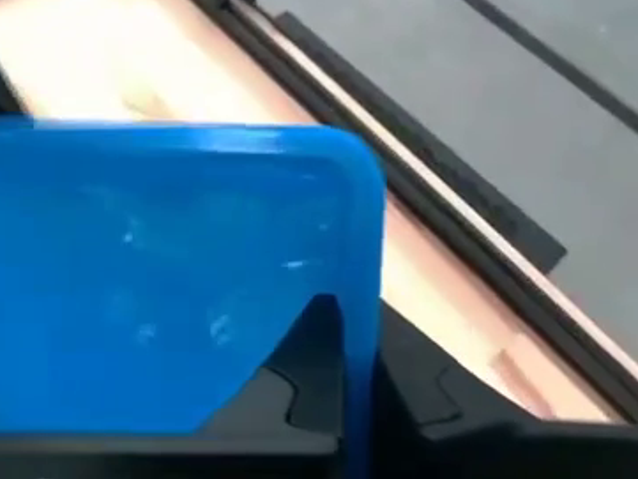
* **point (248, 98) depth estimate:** 52.5 cm.
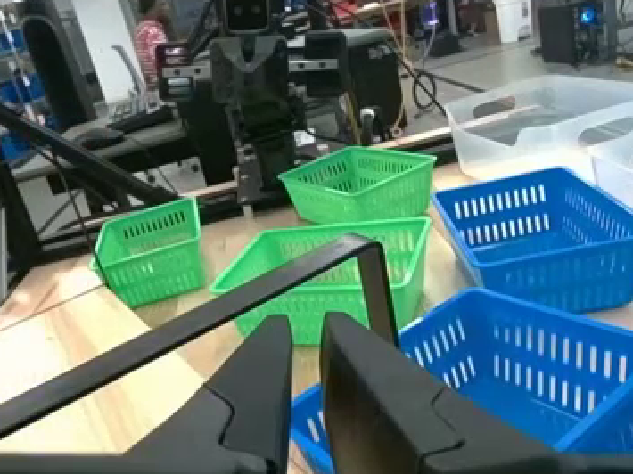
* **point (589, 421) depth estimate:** 25.5 cm.
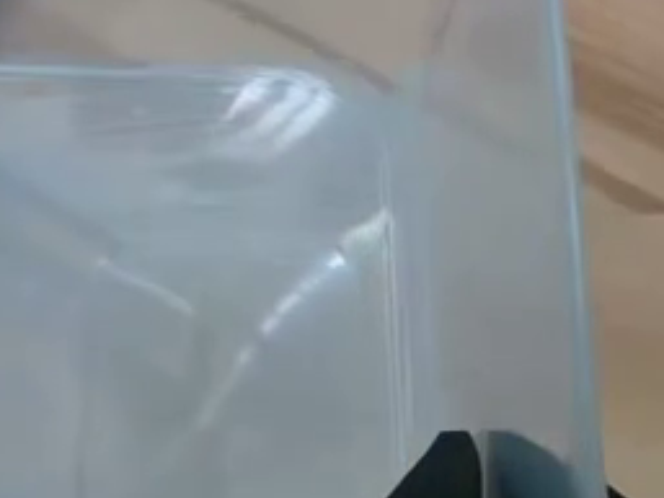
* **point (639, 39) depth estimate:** 31.6 cm.
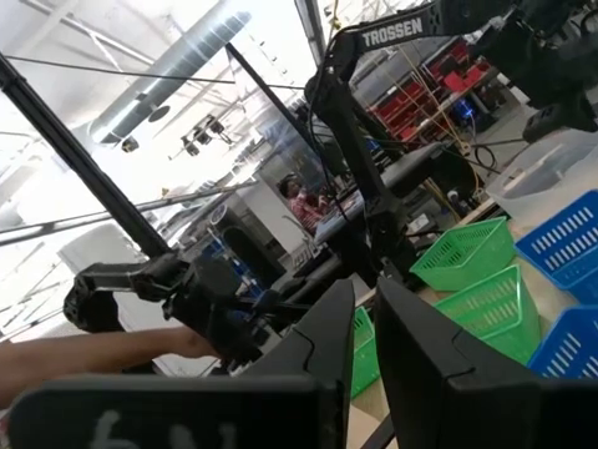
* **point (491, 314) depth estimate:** 48.3 cm.
